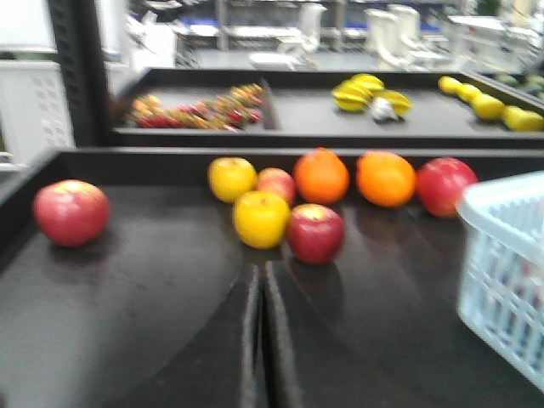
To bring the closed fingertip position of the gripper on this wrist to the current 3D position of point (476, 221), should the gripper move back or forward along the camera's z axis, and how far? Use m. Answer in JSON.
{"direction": "forward", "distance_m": 0.297}

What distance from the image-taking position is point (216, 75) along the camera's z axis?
4.973 ft

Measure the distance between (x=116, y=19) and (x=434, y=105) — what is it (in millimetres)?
1050

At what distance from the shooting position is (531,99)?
1203mm

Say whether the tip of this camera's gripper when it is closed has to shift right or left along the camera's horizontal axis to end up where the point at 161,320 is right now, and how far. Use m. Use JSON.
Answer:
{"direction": "left", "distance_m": 0.115}

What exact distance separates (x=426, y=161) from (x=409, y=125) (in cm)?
42.2

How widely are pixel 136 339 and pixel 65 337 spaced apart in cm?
7.4

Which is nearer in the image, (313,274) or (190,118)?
(313,274)

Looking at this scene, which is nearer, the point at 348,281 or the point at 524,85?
the point at 348,281

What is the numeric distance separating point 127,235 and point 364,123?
0.79 meters

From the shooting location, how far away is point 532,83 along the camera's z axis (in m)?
1.52

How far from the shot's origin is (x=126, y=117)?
1.15 meters

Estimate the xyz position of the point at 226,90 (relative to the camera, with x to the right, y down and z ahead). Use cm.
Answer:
(-12.7, -34.6, 150.5)

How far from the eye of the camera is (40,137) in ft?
4.86

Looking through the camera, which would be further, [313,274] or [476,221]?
[313,274]

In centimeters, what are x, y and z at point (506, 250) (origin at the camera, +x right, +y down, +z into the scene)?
(22.9, 5.9, 40.1)

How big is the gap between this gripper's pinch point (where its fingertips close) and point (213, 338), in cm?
4.3

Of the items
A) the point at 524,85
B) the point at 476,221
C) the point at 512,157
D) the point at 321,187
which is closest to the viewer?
the point at 476,221

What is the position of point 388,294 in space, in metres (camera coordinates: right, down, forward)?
(0.160, 0.135, 0.535)

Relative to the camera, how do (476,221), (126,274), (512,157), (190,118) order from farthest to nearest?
1. (190,118)
2. (512,157)
3. (126,274)
4. (476,221)

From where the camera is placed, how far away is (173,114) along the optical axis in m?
1.14

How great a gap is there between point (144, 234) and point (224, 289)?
184 millimetres

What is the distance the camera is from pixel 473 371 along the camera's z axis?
0.43m

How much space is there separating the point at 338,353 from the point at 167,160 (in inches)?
29.08

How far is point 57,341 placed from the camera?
1.471 feet

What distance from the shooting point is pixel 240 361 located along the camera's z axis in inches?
2.79

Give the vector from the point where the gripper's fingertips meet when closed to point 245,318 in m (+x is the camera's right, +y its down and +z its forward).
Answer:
(-0.004, -0.003, -0.034)
